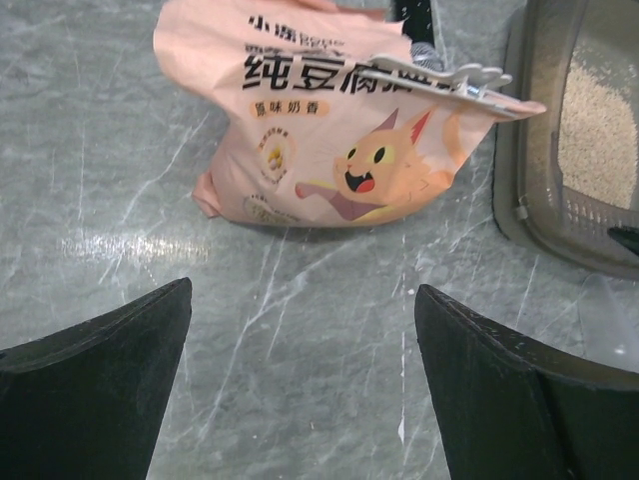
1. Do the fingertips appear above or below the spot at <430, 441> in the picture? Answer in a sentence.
In the picture, the fingertips are above the spot at <430, 441>.
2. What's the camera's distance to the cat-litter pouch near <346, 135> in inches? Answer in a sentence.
In this image, the depth of the cat-litter pouch near <346, 135> is roughly 11 inches.
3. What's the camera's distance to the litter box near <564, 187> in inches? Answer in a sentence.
In this image, the depth of the litter box is roughly 16 inches.
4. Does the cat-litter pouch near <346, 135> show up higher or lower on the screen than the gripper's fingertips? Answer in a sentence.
The cat-litter pouch near <346, 135> is higher in the camera image.
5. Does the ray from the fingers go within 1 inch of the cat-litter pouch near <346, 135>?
no
